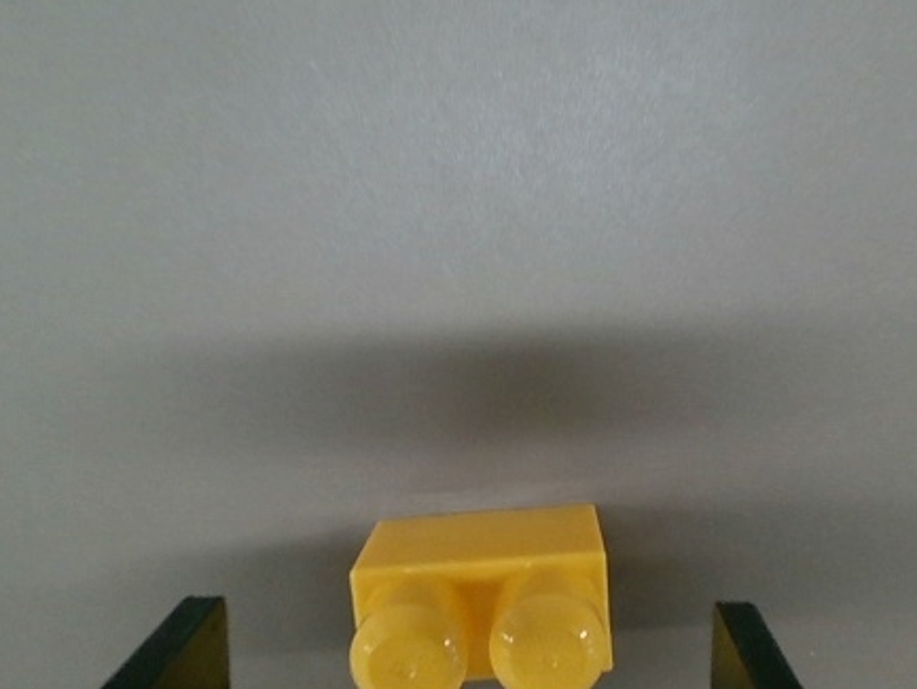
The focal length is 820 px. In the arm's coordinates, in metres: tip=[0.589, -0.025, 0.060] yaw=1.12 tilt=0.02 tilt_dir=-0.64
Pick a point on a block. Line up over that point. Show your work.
Block: at (483, 594)
Going straight down, the gripper lands at: (485, 535)
Gap right in the image: about 0.000 m
Gap up in the image: about -0.011 m
Image right, in the arm's axes = (cos(yaw), sin(yaw)) = (cos(1.12), sin(1.12)) = (0.436, 0.900)
Image up, in the arm's axes = (-sin(yaw), cos(yaw)) = (-0.900, 0.436)
Move = gap right * image right + gap up * image up = 0.000 * (0.436, 0.900) + (-0.011) * (-0.900, 0.436) = (0.010, -0.005) m
Target = tip + move = (0.589, -0.025) + (0.010, -0.005) = (0.599, -0.030) m
Distance to move = sqrt(0.010^2 + (-0.005)^2) = 0.011 m
Already lined up (within 0.02 m)? 0.011 < 0.02, so yes
